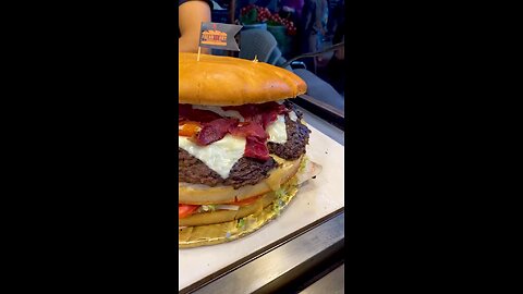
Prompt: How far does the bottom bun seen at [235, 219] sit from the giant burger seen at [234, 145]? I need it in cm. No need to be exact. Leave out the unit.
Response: 11

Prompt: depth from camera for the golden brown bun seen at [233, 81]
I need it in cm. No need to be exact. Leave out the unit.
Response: 81

